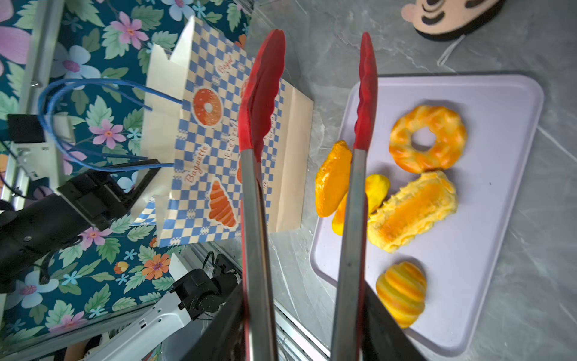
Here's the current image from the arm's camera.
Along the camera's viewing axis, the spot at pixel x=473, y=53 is 31cm out.
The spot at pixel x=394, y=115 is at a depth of 36cm.
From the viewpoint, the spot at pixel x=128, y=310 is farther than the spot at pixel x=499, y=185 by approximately 37cm.
